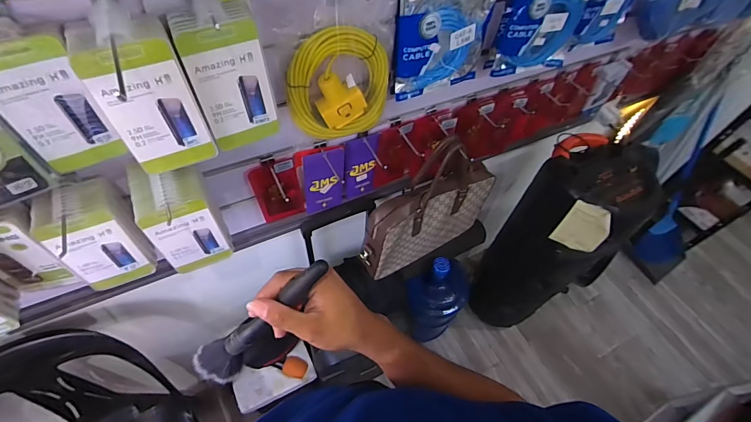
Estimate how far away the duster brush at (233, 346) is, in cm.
39.3
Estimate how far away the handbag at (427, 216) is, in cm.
91.8
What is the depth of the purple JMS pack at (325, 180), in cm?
77.1
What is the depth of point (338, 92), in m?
0.581
